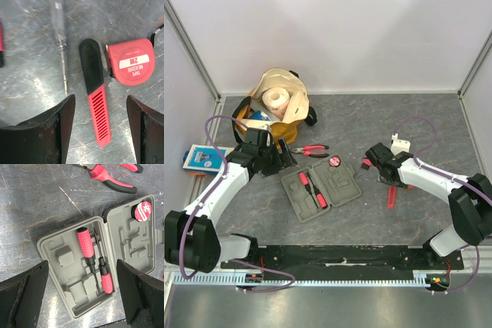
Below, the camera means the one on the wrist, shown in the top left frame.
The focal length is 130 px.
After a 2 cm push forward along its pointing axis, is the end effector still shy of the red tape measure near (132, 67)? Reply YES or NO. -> YES
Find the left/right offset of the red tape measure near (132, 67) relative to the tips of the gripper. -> I'd say 40 mm to the right.
